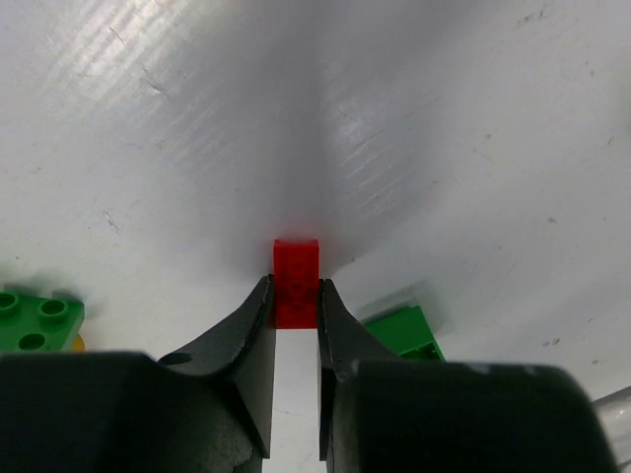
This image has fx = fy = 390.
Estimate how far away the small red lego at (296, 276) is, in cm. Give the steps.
True span: about 3.3 cm
Opposite edges: (296, 242), (296, 328)
Span in the image = 328 - 242 = 86 px
Depth = focal length * true span / span in the image = 390 * 3.3 / 86 = 15.0 cm
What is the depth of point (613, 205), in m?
0.148
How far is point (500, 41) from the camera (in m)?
0.108
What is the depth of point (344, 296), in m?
0.162
